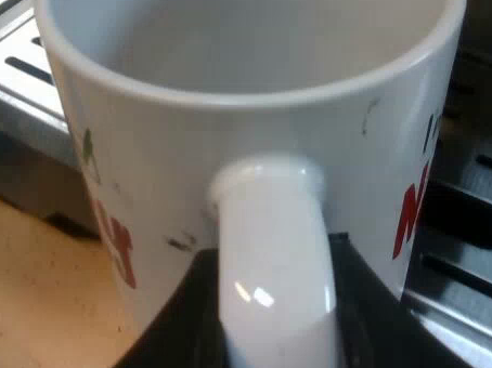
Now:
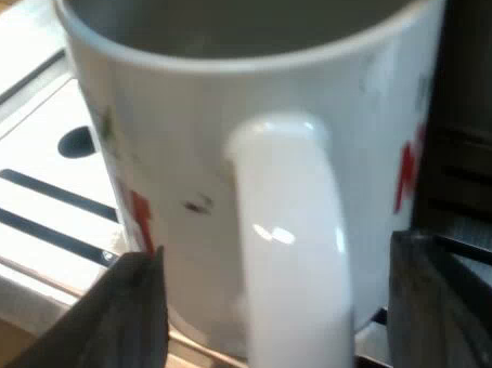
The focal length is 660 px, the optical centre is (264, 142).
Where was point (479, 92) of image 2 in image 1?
hidden
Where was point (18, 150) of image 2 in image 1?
hidden
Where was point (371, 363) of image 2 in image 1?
hidden
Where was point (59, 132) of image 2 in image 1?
hidden
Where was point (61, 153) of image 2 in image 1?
hidden
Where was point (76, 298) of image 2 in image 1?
hidden
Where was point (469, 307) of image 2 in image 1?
on the gripper
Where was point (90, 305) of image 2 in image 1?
on the gripper
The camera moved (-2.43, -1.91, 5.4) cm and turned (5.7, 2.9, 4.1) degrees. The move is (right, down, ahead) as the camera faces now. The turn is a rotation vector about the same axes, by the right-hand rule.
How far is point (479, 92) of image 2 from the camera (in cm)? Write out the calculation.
Match in image 1: hidden, so can't triangulate
Depth ≈ 22.7 cm
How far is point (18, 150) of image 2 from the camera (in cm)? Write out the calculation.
Match in image 1: hidden, so can't triangulate
Depth ≈ 24.8 cm
